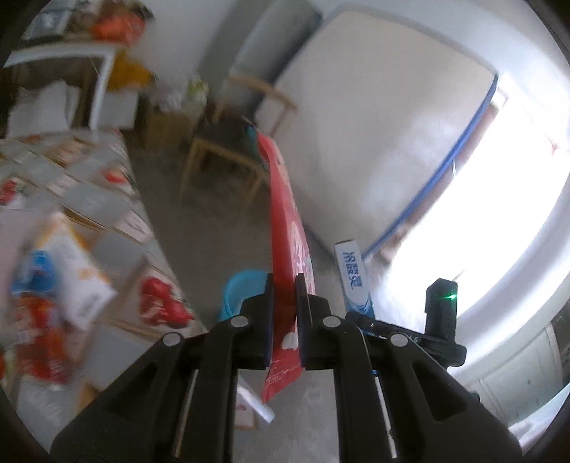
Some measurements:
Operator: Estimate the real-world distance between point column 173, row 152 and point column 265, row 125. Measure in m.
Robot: 0.79 metres
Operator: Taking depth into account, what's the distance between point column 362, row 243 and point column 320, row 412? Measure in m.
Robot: 1.04 metres
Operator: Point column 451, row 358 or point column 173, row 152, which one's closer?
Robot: point column 451, row 358
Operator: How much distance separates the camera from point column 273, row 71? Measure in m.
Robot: 1.63 metres
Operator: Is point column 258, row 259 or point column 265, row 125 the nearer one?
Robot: point column 258, row 259
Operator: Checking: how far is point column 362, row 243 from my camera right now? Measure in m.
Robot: 1.38 metres
